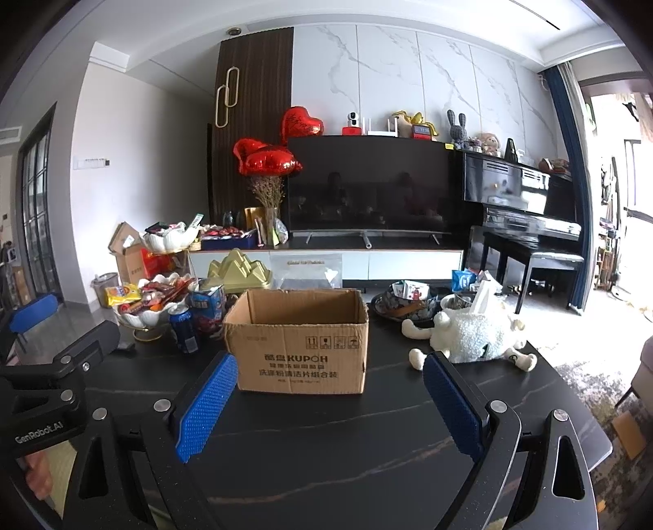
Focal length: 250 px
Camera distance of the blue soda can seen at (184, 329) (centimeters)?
49.5 centimetres.
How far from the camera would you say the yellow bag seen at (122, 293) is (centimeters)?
53.3 centimetres.
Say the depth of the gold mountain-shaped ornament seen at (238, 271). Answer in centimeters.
66.7 centimetres.
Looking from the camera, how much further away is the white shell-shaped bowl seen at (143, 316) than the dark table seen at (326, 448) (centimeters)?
15.4 centimetres.
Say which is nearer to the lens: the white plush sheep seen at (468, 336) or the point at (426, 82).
The white plush sheep seen at (468, 336).
